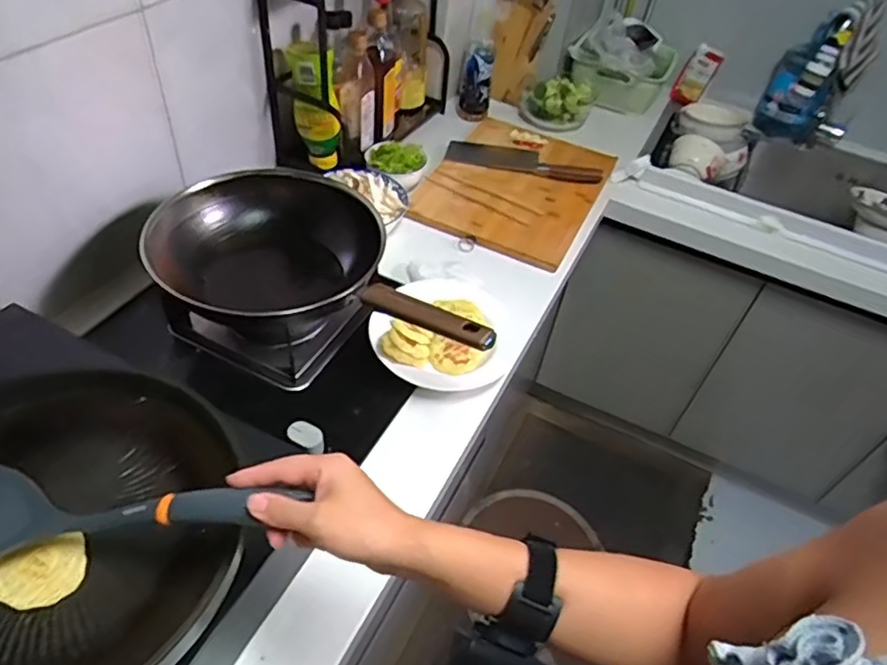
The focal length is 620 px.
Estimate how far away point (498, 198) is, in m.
1.178
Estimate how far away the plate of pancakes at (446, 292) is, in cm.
89.5
